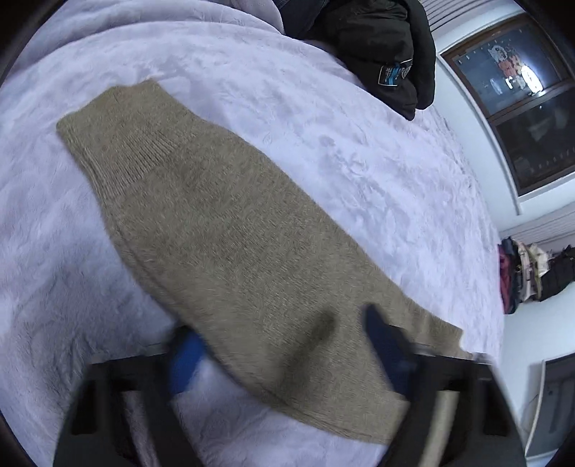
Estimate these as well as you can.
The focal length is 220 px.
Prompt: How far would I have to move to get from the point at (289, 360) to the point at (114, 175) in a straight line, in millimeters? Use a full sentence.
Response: In the real scene, the point at (289, 360) and the point at (114, 175) are separated by 136 mm, point to point.

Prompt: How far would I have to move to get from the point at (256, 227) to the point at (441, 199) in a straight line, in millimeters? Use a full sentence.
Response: In the real scene, the point at (256, 227) and the point at (441, 199) are separated by 357 mm, point to point.

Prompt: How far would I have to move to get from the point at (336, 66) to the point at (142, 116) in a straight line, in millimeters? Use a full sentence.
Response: In the real scene, the point at (336, 66) and the point at (142, 116) are separated by 342 mm, point to point.

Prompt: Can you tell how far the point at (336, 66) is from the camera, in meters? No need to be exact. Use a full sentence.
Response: The point at (336, 66) sits 0.28 m from the camera.

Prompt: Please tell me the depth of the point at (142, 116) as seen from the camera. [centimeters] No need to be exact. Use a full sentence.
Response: Measured from the camera, the point at (142, 116) is 10 cm away.

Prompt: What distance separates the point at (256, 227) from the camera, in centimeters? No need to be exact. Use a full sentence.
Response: Measured from the camera, the point at (256, 227) is 13 cm away.

